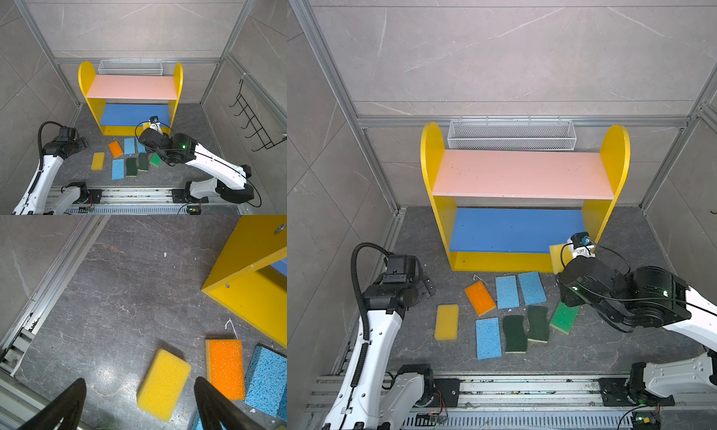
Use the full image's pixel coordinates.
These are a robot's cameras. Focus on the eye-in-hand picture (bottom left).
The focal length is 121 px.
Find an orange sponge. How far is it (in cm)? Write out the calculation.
Position in the image: (226, 367)
Edges: (206, 370), (243, 369)
Size in the image = √((243 − 206)² + (370 − 369)²) = 37 px
True size ≈ 7.3 cm
Distance from the camera = focal length × true size / size in the image = 121 × 7.3 / 37 = 23.9 cm
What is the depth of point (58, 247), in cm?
30.1
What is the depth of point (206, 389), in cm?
8.1
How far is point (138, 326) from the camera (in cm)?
26.4
